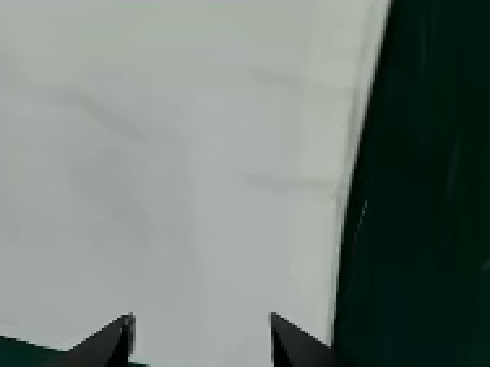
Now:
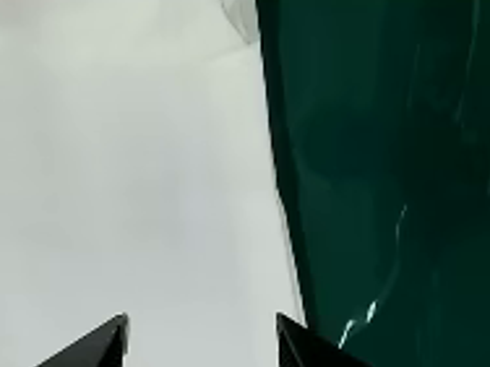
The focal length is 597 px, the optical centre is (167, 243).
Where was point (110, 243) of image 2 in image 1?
[157, 81]
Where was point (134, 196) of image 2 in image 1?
[190, 27]
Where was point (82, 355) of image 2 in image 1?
on the gripper
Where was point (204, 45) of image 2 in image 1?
out of view
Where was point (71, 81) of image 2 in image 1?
out of view
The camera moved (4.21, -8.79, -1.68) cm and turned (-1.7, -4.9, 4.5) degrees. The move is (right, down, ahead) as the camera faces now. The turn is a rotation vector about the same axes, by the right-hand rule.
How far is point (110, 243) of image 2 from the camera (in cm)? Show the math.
Same point in image 1: (157, 81)
Lens distortion: small
With the camera's turn undone = (157, 81) rotated by (1.7, 4.9, -4.5) degrees = (195, 61)
Shift in y = 61 − 243 = -182 px
Pixels from centre = 61 − 243 = -182 px
Depth = (focal length × move down − pixels from centre × move ahead) / shift = (597 × (-8.79) − (-182) × (-1.68)) / (-182) = (-5247.63 − 305.76) / (-182) = -5553.39 / (-182) = 30.5 cm
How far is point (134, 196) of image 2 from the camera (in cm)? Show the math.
Same point in image 1: (190, 27)
Lens distortion: small
With the camera's turn undone = (190, 27) rotated by (1.7, 4.9, -4.5) degrees = (224, 2)
Shift in y = 2 − 196 = -194 px
Pixels from centre = 2 − 243 = -241 px
Depth = (focal length × move down − pixels from centre × move ahead) / shift = (597 × (-8.79) − (-241) × (-1.68)) / (-194) = (-5247.63 − 404.88) / (-194) = -5652.51 / (-194) = 29.1 cm
